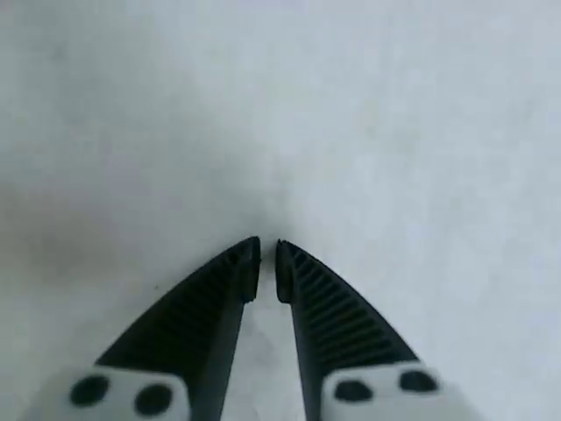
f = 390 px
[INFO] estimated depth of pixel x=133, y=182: 13.4 cm
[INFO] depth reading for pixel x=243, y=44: 12.6 cm
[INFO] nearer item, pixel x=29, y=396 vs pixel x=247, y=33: pixel x=247, y=33
